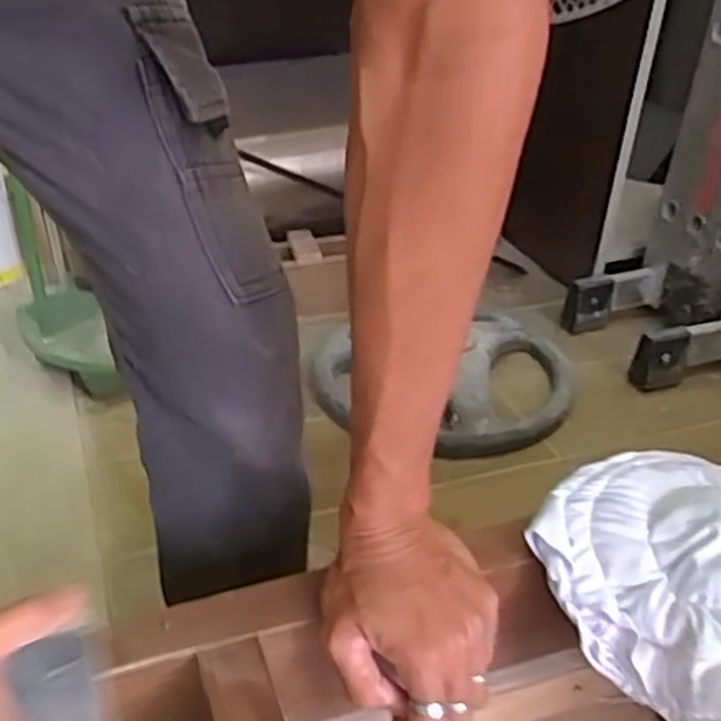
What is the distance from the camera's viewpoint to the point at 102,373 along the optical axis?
124.1cm

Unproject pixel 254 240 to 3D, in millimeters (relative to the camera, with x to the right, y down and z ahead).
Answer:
(-63, -68, 464)

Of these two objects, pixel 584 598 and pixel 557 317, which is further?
pixel 557 317

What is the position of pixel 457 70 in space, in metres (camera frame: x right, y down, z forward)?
(0.033, -0.103, 0.305)

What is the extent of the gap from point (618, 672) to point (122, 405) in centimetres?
91.8

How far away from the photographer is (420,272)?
0.356m

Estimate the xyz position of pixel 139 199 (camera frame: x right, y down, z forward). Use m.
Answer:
(-0.123, -0.087, 0.434)

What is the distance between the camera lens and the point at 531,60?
1.035ft

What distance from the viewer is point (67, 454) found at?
3.785 feet

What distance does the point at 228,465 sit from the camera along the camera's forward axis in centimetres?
50.0

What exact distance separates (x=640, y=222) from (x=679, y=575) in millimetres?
1252

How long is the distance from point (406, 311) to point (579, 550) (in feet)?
0.651

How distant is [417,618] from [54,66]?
348 millimetres

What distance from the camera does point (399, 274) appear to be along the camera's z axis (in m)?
0.356

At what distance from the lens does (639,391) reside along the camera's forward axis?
141.5 cm

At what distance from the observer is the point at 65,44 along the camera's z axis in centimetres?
41.9

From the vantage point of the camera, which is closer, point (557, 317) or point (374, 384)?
point (374, 384)

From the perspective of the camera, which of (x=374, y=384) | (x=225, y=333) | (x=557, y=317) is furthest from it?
(x=557, y=317)

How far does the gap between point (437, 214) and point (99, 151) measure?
0.203 meters

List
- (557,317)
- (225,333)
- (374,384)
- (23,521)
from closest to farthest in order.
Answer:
1. (374,384)
2. (225,333)
3. (23,521)
4. (557,317)

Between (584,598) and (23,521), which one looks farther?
(23,521)

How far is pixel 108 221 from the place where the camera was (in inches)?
17.28

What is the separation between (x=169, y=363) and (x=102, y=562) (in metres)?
0.613
